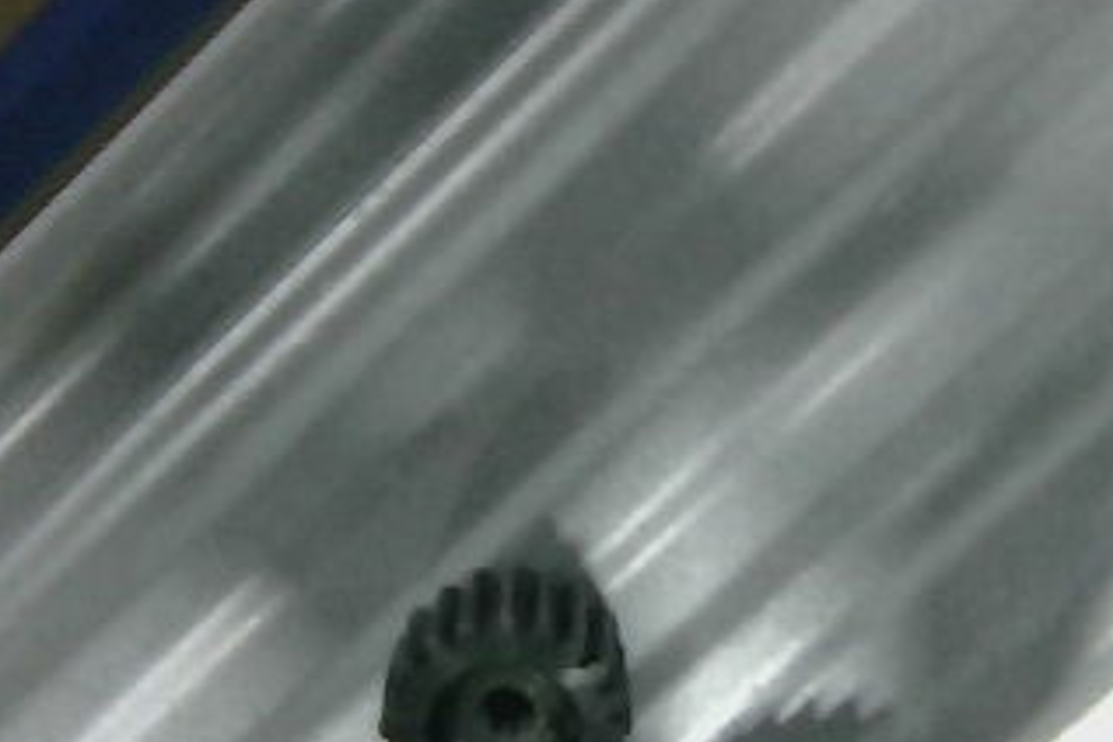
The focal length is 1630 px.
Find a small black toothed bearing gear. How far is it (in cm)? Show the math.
Position in the image: (505, 719)
Edges: (386, 701), (628, 701)
Size in pixels = 628 − 386 = 242 px
Real size ≈ 2.0 cm
Depth = focal length × real size ÷ size in pixels = 1630 × 2.0 ÷ 242 = 13.5 cm
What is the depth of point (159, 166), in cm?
13.6
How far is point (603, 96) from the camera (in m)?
0.138
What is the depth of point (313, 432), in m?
0.143
